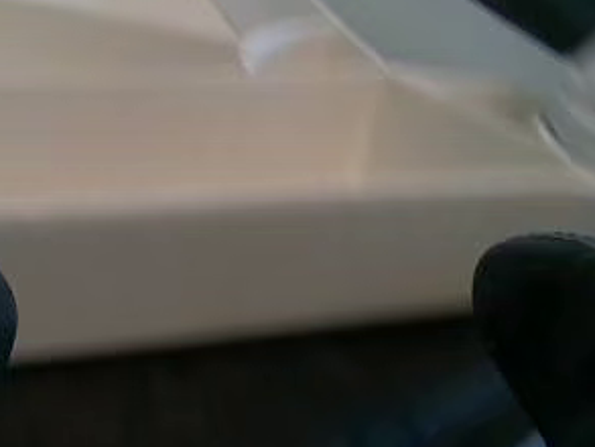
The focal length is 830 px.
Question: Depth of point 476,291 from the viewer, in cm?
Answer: 10.8 centimetres

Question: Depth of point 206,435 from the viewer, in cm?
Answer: 14.6 centimetres

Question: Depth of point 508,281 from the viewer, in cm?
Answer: 9.8 centimetres

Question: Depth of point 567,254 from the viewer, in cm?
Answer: 9.1 centimetres

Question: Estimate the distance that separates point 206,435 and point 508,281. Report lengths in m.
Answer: 0.070 metres

